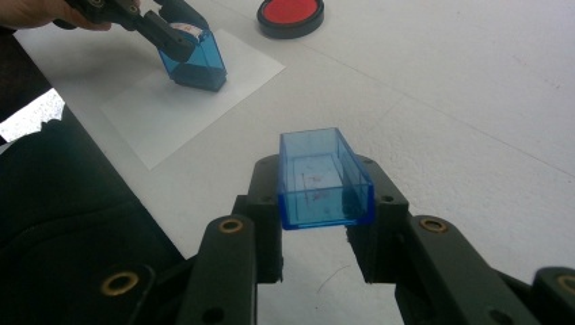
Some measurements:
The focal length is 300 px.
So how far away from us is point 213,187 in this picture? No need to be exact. I'd estimate 21 centimeters.
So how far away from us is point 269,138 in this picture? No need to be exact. I'd estimate 23 centimeters.
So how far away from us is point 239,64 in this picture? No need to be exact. I'd estimate 28 centimeters.
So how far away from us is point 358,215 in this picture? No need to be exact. I'd estimate 8 centimeters.
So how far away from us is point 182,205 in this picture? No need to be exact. I'd estimate 21 centimeters.
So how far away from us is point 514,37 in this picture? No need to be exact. I'd estimate 25 centimeters.
